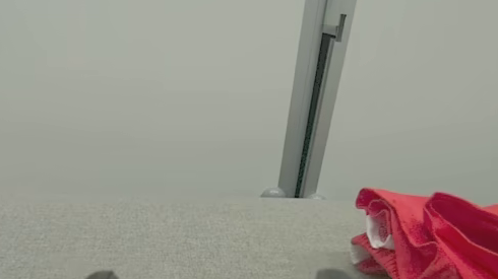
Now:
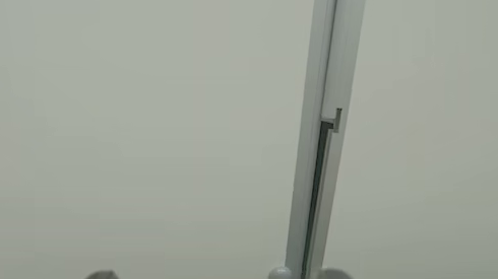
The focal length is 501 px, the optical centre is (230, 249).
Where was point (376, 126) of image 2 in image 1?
[382, 36]
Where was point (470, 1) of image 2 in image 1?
out of view
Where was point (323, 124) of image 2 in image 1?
[325, 36]
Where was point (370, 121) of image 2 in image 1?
[376, 30]
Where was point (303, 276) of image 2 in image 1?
[296, 198]
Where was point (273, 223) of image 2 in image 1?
[268, 141]
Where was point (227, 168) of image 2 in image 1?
[220, 79]
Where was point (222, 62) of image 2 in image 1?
out of view
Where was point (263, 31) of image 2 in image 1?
out of view
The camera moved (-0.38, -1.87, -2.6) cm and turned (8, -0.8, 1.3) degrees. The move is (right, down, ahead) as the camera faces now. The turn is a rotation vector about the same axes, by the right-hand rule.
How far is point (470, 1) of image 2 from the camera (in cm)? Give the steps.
Same point in image 1: out of view, so can't triangulate
Estimated depth ~ 68.7 cm
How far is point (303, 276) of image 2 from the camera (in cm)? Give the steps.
Same point in image 1: (296, 198)
Lens distortion: small
With the camera's turn undone = (296, 198) rotated by (-8, 0.8, -1.3) degrees = (302, 267)
Disparity in y = 267 - 276 = -9 px, too small to triangulate
Estimated depth ~ 86.4 cm
